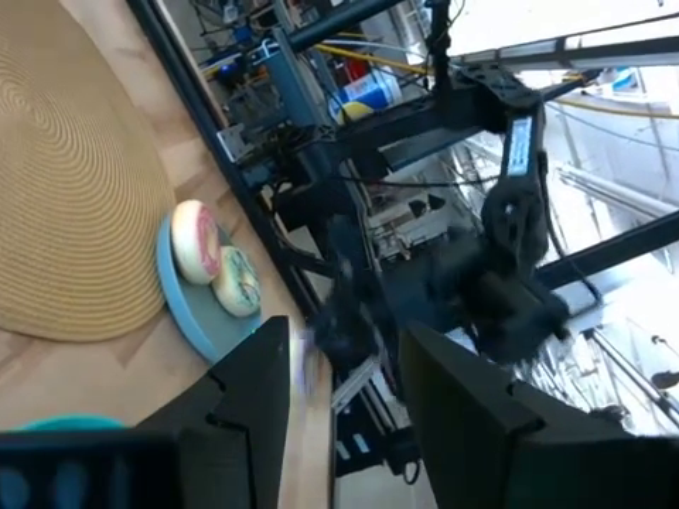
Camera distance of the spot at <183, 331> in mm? 373
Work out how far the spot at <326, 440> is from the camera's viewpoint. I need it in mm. 582
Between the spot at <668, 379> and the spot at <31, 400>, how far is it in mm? 3929
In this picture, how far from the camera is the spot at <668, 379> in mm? 3241
